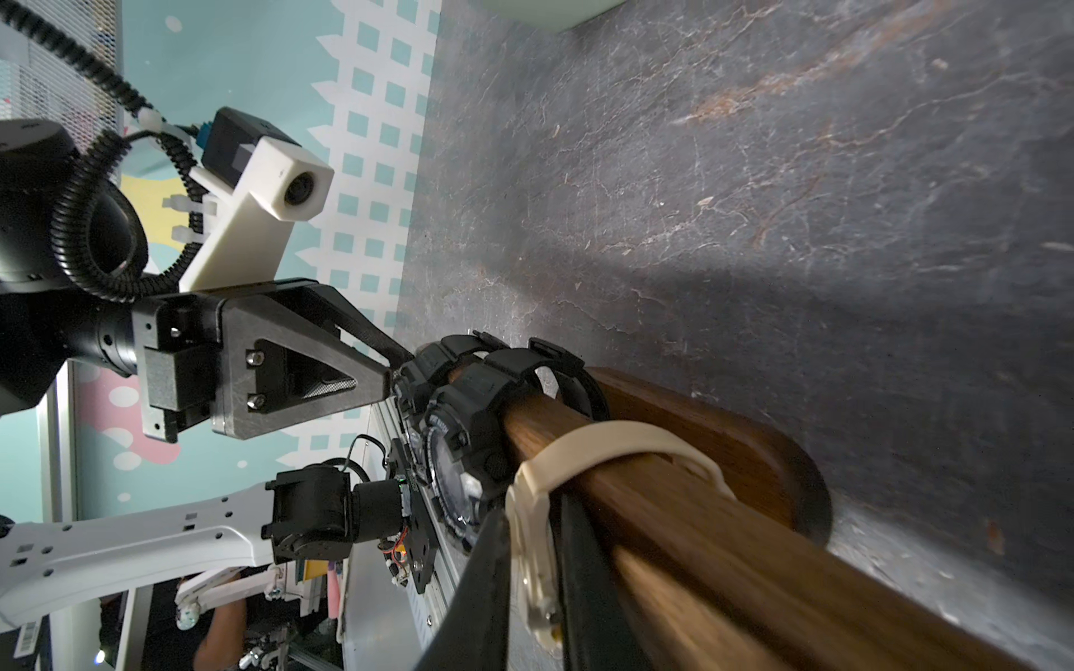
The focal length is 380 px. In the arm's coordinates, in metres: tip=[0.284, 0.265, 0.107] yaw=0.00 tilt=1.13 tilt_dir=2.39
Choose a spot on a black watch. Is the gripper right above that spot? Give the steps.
Black watch: pixel (471, 469)
Going straight down, the gripper lands at: (740, 495)
Offset right in the picture ≈ -0.031 m
Offset up in the picture ≈ 0.012 m
Picture right, in the arm's axes = (cos(yaw), sin(yaw)) = (cos(0.00), sin(0.00)) = (1.000, 0.000)
Picture up, in the arm's axes = (-sin(yaw), cos(yaw)) = (0.000, 1.000)
Move = offset right · picture right + offset up · picture up = -0.031 · (1.000, 0.000) + 0.012 · (0.000, 1.000) = (-0.031, 0.012) m
New position = tip + move = (0.284, 0.265) + (-0.031, 0.012) = (0.253, 0.277) m
Length of the move = √((-0.031)² + 0.012²) = 0.033 m
Lined up (within 0.02 m)? 0.033 ≥ 0.02, so no
